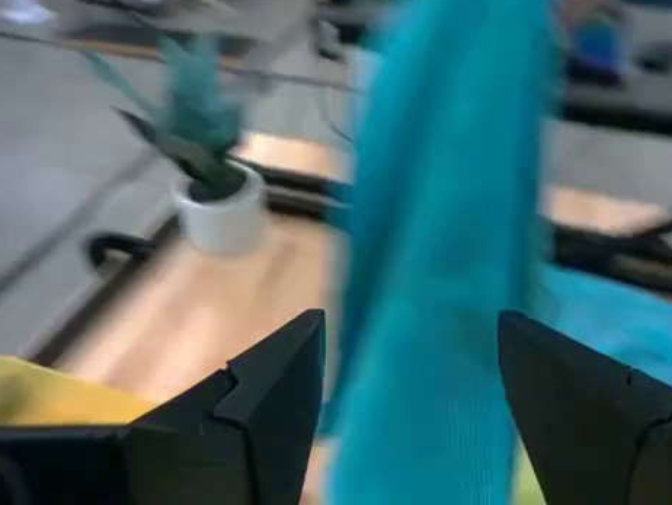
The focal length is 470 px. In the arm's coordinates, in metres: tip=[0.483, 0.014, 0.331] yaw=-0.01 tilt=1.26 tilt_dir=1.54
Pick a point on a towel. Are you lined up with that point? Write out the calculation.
Towel: at (447, 230)
Spot straight below the gripper: (397, 414)
Offset right in the picture ≈ 0.011 m
Offset up in the picture ≈ 0.030 m
Picture right, in the arm's axes = (cos(yaw), sin(yaw)) = (cos(-0.01), sin(-0.01)) = (1.000, -0.010)
Picture up, in the arm's axes = (-sin(yaw), cos(yaw)) = (0.010, 1.000)
Move = offset right * picture right + offset up * picture up = 0.011 * (1.000, -0.010) + 0.030 * (0.010, 1.000) = (0.011, 0.030) m
Target = tip + move = (0.483, 0.014) + (0.011, 0.030) = (0.494, 0.044) m
Distance to move = sqrt(0.011^2 + 0.030^2) = 0.032 m
Lined up (within 0.02 m)? 0.032 >= 0.02, so no
